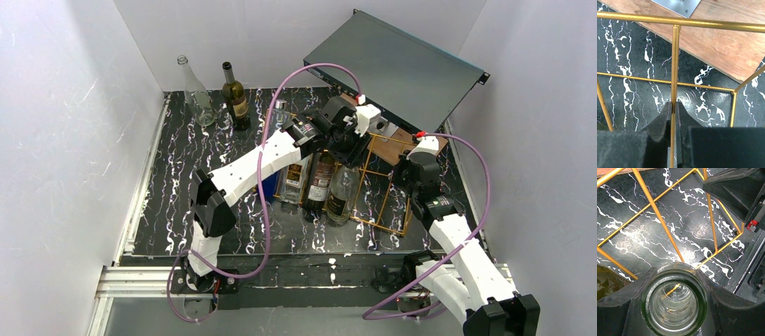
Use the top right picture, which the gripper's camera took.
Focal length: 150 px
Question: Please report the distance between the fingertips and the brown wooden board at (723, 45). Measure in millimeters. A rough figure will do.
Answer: 204 millimeters.

